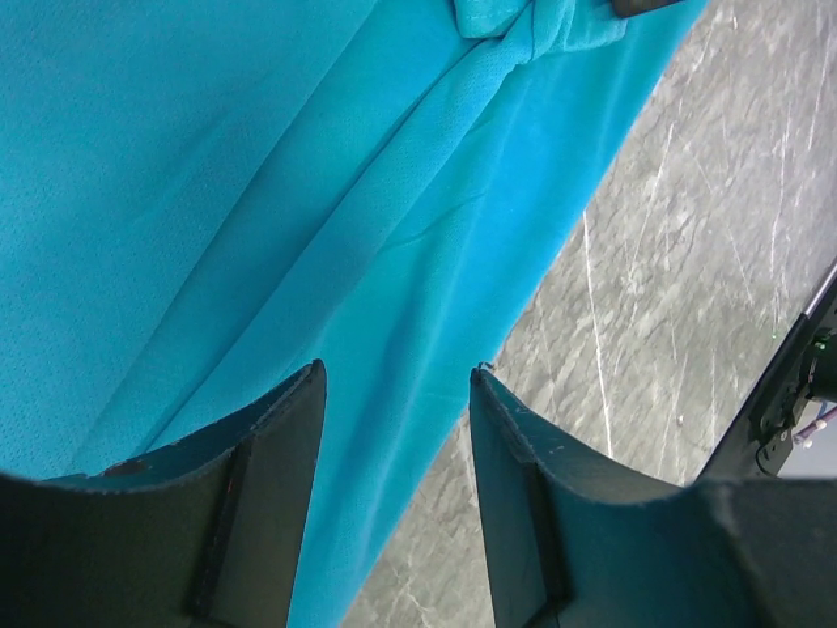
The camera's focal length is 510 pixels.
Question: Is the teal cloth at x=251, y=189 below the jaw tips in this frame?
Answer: no

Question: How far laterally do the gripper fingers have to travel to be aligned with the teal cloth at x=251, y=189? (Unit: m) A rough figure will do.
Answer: 0.05 meters to the left

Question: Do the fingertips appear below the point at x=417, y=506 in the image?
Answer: no

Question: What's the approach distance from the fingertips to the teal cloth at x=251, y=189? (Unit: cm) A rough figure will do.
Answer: around 6 centimeters

